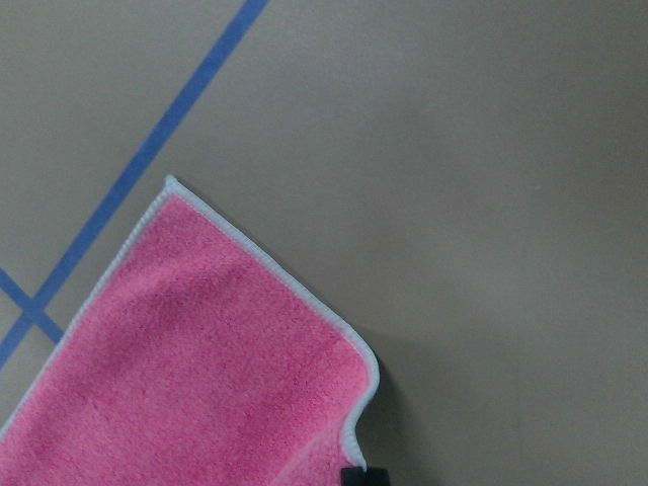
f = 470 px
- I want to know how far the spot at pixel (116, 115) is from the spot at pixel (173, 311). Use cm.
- 11.6 centimetres
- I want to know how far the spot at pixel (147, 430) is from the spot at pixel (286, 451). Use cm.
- 8.7 centimetres
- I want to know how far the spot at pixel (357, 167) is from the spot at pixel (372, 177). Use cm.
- 0.9 centimetres
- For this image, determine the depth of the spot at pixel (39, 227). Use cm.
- 28.3 centimetres
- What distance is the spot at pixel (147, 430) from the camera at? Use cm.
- 27.3 centimetres
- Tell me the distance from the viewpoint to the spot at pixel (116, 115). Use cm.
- 26.7 centimetres
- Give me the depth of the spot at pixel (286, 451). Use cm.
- 24.8 centimetres
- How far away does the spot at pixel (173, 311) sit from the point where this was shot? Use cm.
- 26.7 centimetres
